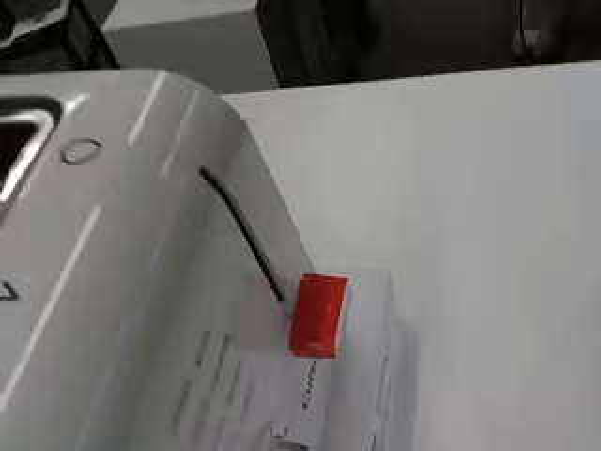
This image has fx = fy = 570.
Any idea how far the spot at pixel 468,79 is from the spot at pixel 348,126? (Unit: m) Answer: 0.109 m
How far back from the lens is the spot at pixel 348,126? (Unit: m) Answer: 0.486 m
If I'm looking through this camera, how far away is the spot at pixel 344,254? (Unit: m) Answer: 0.408 m
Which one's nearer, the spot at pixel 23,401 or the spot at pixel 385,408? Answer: the spot at pixel 23,401
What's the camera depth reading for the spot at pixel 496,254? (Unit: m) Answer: 0.380 m
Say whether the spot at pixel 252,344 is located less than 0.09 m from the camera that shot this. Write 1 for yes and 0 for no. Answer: 0
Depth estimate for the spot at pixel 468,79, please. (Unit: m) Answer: 0.487 m
